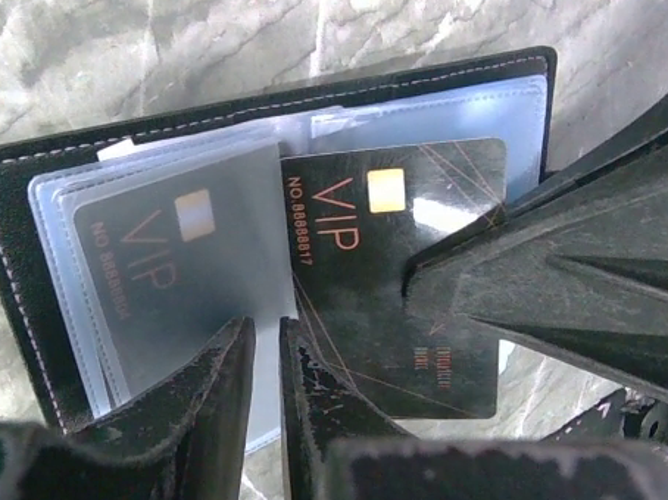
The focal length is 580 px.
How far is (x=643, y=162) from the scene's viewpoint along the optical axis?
5.05 inches

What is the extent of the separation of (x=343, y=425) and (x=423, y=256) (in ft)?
0.239

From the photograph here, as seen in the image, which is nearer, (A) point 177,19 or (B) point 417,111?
(A) point 177,19

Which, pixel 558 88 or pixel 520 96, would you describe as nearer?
pixel 520 96

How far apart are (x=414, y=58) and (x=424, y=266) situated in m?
0.055

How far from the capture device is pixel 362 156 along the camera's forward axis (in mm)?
138

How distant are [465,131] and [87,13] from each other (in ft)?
0.320

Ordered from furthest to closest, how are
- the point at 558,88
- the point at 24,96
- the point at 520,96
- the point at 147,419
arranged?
the point at 558,88
the point at 520,96
the point at 24,96
the point at 147,419

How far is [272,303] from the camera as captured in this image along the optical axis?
5.93 inches

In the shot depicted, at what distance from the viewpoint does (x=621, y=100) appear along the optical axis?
20.4cm

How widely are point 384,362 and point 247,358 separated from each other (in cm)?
4.4

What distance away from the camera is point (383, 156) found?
13.8 centimetres

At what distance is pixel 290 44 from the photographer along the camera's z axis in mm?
135

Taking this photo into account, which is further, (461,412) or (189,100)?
(461,412)

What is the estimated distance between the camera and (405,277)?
0.493ft

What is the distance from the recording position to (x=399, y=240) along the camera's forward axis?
0.479 ft

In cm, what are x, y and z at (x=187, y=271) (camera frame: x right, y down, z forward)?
(-3.4, 0.5, 13.3)

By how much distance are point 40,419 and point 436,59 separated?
13.9 centimetres

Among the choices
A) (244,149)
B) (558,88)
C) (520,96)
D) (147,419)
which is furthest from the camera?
(558,88)

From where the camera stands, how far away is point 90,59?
11.4cm

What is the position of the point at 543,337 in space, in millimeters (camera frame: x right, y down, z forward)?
(52, 22, 146)

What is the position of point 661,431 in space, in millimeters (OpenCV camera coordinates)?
(168, 93, 306)

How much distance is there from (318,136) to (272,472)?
0.112 metres
